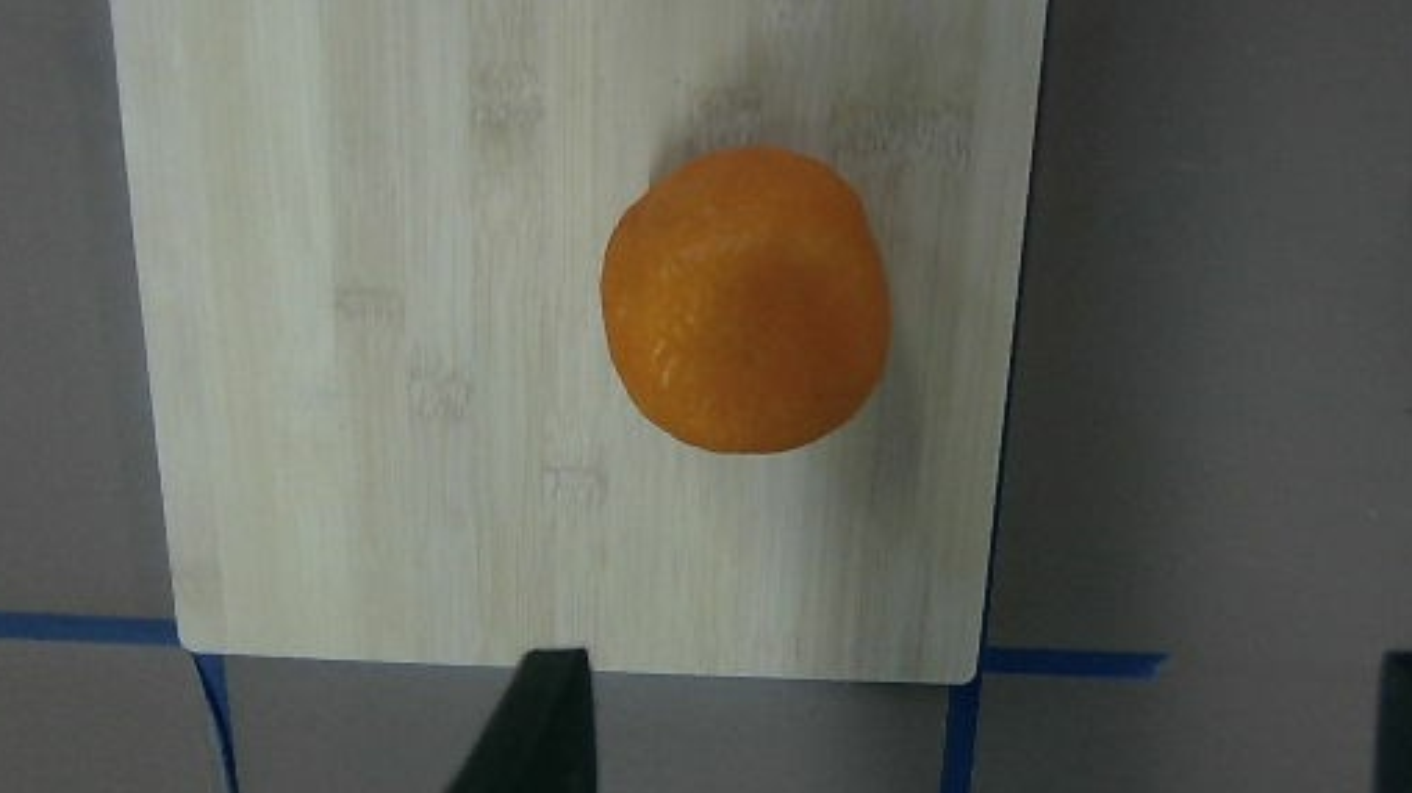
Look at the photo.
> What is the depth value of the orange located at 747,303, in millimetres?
288
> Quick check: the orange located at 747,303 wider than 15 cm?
No
